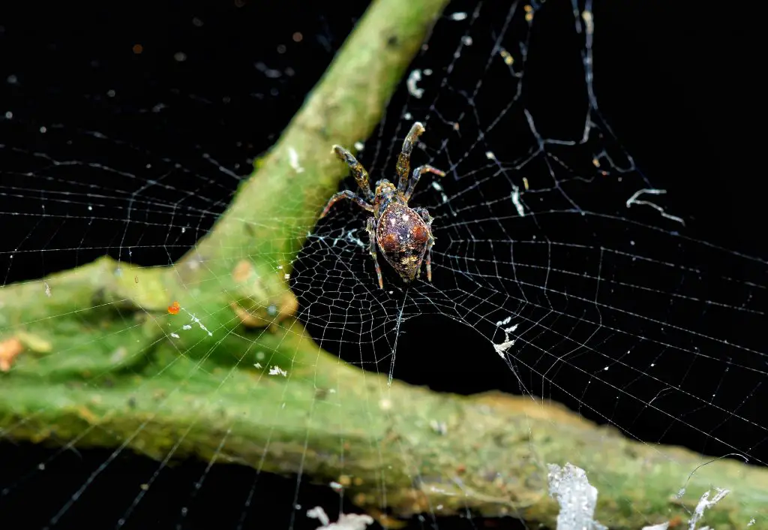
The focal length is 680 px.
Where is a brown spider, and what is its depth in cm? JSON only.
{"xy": [394, 212], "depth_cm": 5.4}
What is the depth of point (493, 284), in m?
0.055
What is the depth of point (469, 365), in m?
0.052
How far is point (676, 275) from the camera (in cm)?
5.6
